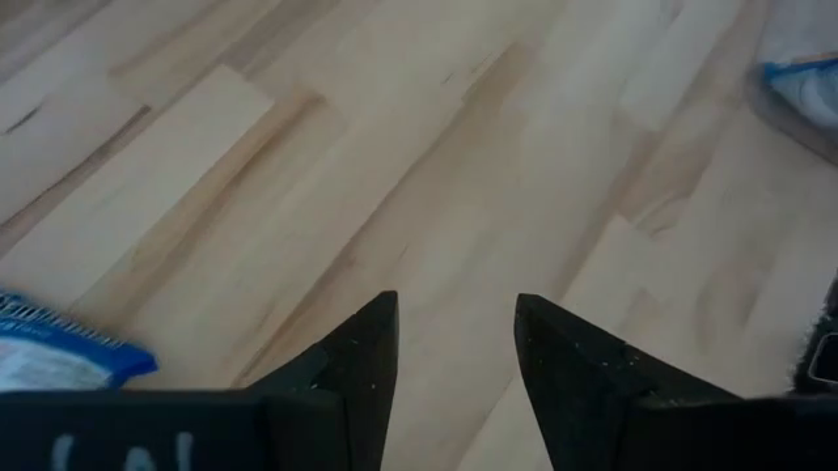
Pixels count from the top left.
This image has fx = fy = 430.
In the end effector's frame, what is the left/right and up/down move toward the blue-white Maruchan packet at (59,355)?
Left: 183 millimeters; down: 64 millimeters
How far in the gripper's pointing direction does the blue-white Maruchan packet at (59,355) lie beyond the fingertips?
71 millimeters
